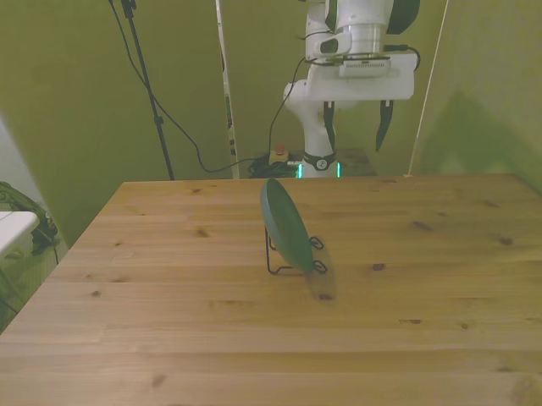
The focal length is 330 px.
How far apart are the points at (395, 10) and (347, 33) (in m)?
0.14
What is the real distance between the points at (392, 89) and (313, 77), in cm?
14.7
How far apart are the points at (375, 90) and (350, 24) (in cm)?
12.4
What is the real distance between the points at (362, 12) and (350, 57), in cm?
7.2
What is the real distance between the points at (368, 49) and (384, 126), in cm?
14.5
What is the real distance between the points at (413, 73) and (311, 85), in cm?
18.4
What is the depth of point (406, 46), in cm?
59.3
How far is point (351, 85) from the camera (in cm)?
61.4
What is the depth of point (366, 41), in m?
0.56
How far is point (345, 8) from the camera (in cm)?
56.8
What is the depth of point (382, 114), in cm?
63.0
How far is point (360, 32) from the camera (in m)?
0.56
